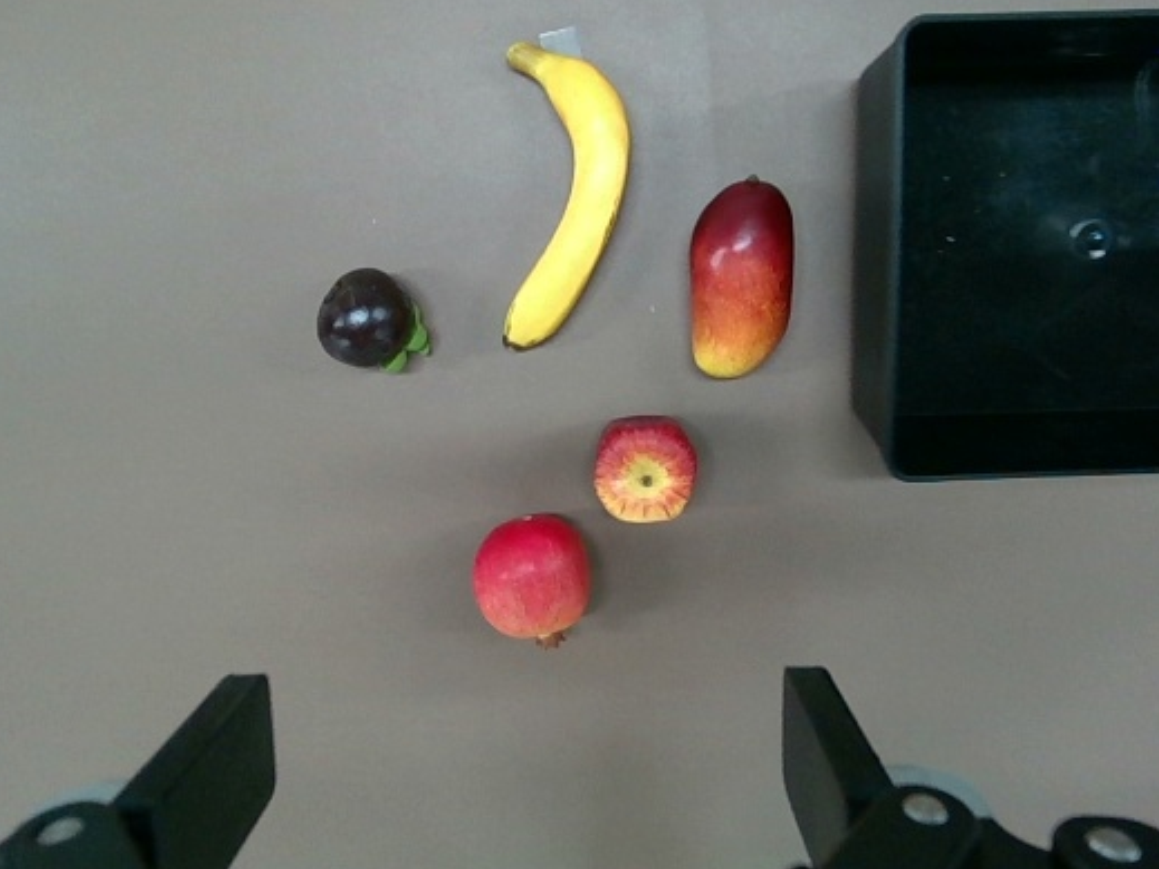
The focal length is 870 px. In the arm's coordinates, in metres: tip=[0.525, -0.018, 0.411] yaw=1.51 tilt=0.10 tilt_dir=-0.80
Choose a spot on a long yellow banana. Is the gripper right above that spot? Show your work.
Long yellow banana: pixel (588, 106)
Where the gripper would land: (614, 354)
Gap right in the image ≈ -0.014 m
Gap up in the image ≈ 0.156 m
Image right, in the arm's axes = (cos(yaw), sin(yaw)) = (cos(1.51), sin(1.51)) = (0.061, 0.998)
Image up, in the arm's axes = (-sin(yaw), cos(yaw)) = (-0.998, 0.061)
Move = gap right × image right + gap up × image up = -0.014 × (0.061, 0.998) + 0.156 × (-0.998, 0.061) = (-0.157, -0.004) m
Target = tip + move = (0.525, -0.018) + (-0.157, -0.004) = (0.368, -0.022) m
Distance to move = √((-0.157)² + (-0.004)²) = 0.157 m
Lined up (within 0.02 m)? 0.157 ≥ 0.02, so no
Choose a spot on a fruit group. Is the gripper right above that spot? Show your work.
Fruit group: pixel (742, 242)
Where the gripper would land: (614, 354)
Gap right in the image ≈ 0.078 m
Gap up in the image ≈ 0.075 m
Image right, in the arm's axes = (cos(yaw), sin(yaw)) = (cos(1.51), sin(1.51)) = (0.061, 0.998)
Image up, in the arm's axes = (-sin(yaw), cos(yaw)) = (-0.998, 0.061)
Move = gap right × image right + gap up × image up = 0.078 × (0.061, 0.998) + 0.075 × (-0.998, 0.061) = (-0.070, 0.082) m
Target = tip + move = (0.525, -0.018) + (-0.070, 0.082) = (0.455, 0.064) m
Distance to move = √((-0.070)² + 0.082²) = 0.108 m
Lined up (within 0.02 m)? 0.108 ≥ 0.02, so no
